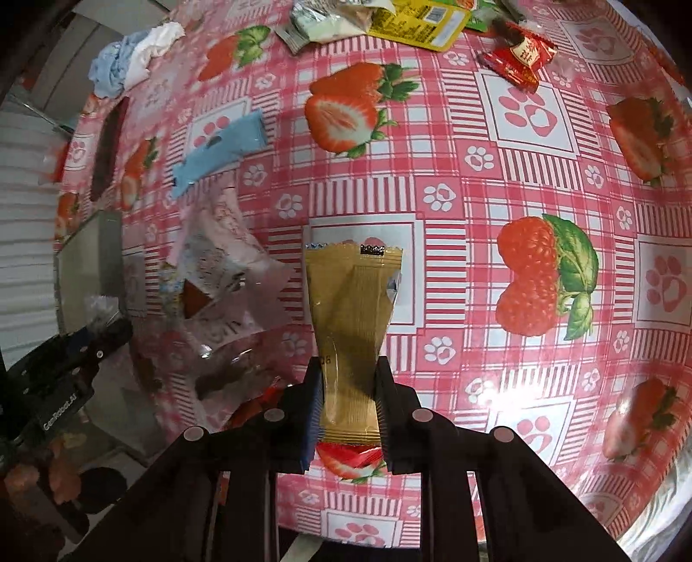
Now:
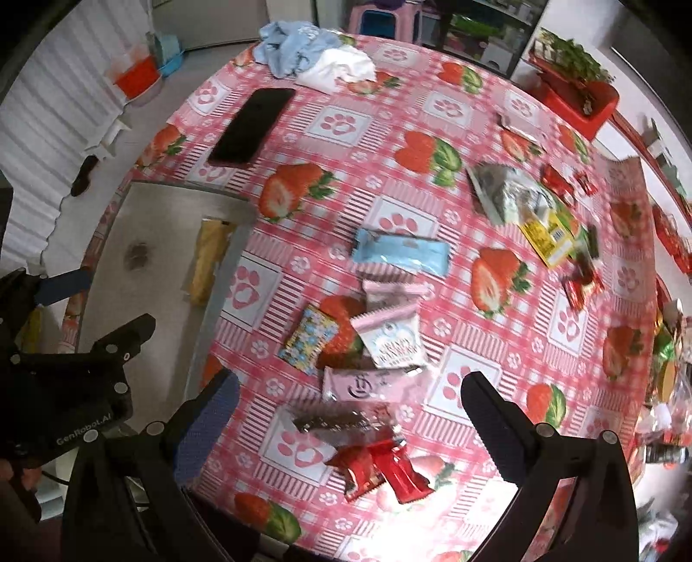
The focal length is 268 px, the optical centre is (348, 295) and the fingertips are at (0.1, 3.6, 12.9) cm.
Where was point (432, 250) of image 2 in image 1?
[238, 130]
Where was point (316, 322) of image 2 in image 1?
[167, 278]
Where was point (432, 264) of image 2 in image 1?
[246, 143]
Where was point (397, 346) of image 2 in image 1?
[205, 262]
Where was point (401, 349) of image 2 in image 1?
[210, 263]
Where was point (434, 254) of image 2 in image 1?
[243, 131]
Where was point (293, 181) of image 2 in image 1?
[133, 168]
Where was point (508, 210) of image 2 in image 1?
[312, 24]
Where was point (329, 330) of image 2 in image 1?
[178, 280]
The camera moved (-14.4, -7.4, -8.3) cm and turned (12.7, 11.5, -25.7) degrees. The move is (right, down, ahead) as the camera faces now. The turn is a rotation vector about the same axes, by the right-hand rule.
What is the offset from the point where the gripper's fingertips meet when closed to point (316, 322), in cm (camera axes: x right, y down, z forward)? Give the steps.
Same point in image 1: (167, 278)
Lens distortion: too large to triangulate
Depth ≈ 24.6 cm
Right of the camera = (x - centre x) * depth / focal length = (316 - 348) * 24.6 / 268 = -2.9 cm
Down from the camera = (y - centre y) * depth / focal length = (322 - 295) * 24.6 / 268 = 2.5 cm
Offset = (right, down, depth) - fingertips = (-2.9, 2.5, 24.6) - (0.1, 3.6, 12.9) = (-3.0, -1.1, 11.7) cm
Between the fingers? no
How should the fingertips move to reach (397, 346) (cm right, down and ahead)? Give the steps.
Same point in image 1: (205, 262)
Lens distortion: significant, but it mostly cancels in the depth
Corrected for the turn = (205, 262) rotated by (-12.7, -11.5, 25.7) degrees = (154, 242)
Parallax in x = 154 - 397 = -243 px
Pixels from centre = 154 - 348 = -194 px
Depth = (focal length * move right - pixels from centre * move ahead) / parallax = (268 * (-14.4) - (-194) * (-8.3)) / (-243) = (-3859.2 - 1610.2) / (-243) = -5469.4 / (-243) = 22.5 cm
Right of the camera = (x - centre x) * depth / focal length = (397 - 348) * 22.5 / 268 = 4.1 cm
Down from the camera = (y - centre y) * depth / focal length = (346 - 295) * 22.5 / 268 = 4.3 cm
Offset = (right, down, depth) - fingertips = (4.1, 4.3, 22.5) - (0.1, 3.6, 12.9) = (4.0, 0.7, 9.6) cm
Between the fingers? no
